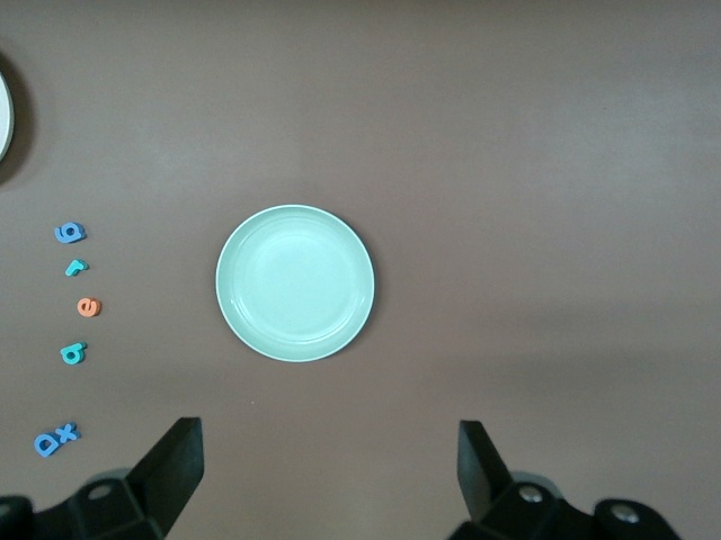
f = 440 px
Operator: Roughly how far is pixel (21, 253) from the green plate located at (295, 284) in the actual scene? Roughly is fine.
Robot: 37cm.
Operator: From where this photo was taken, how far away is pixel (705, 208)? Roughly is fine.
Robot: 54cm.
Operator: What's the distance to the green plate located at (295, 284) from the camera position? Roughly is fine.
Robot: 57cm.
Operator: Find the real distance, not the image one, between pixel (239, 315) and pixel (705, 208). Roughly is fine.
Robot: 60cm.
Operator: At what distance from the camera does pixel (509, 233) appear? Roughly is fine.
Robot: 55cm.
